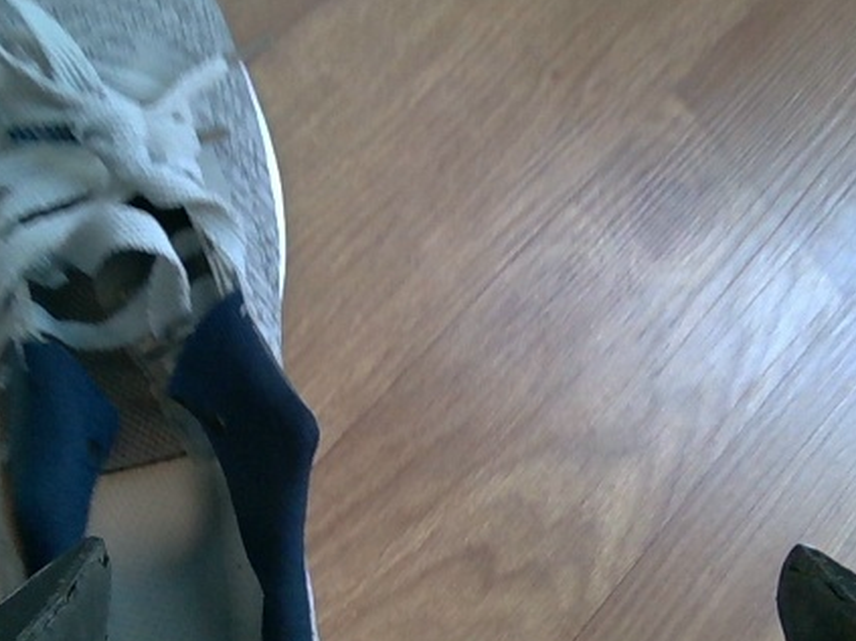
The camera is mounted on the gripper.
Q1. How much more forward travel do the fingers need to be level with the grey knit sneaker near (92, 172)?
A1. 8.1 centimeters.

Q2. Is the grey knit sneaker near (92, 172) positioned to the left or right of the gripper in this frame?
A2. Left.

